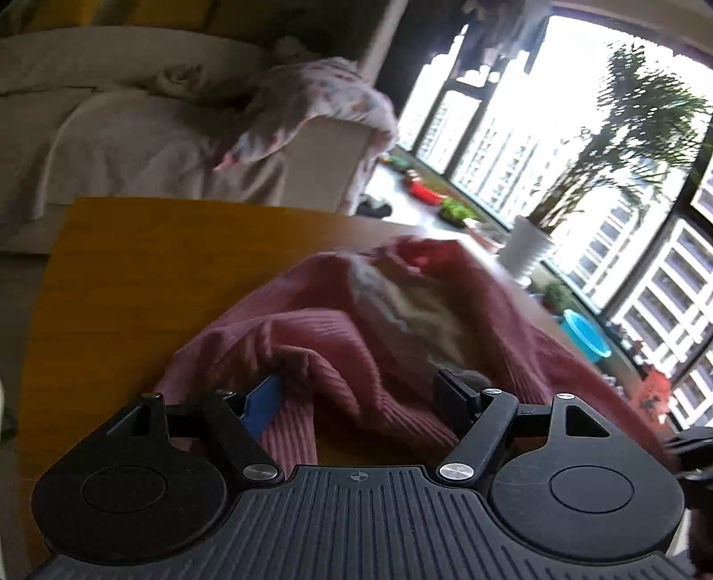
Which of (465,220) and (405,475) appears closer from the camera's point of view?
(405,475)

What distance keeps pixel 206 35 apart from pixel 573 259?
240.3cm

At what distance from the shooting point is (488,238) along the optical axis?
2.222m

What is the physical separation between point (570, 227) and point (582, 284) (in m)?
0.391

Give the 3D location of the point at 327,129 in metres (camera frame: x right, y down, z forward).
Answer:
(-0.076, -0.415, 0.761)

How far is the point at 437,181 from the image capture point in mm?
2968

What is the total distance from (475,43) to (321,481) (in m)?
3.023

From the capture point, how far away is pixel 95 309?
157 mm

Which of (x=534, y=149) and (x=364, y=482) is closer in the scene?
(x=364, y=482)

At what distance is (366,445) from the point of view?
0.492 ft

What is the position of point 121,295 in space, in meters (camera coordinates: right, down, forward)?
(-0.150, 0.000, 0.174)

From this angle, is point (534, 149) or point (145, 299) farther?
point (534, 149)

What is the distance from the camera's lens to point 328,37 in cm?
105.9

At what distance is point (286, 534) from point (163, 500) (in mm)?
27

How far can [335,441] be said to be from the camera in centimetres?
15.1

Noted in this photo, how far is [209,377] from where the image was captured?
13.0 cm

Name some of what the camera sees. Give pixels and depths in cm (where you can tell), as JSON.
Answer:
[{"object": "floral cloth", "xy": [321, 103], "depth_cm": 68.0}, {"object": "large window", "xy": [513, 134]}]

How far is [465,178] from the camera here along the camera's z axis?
283.2 centimetres
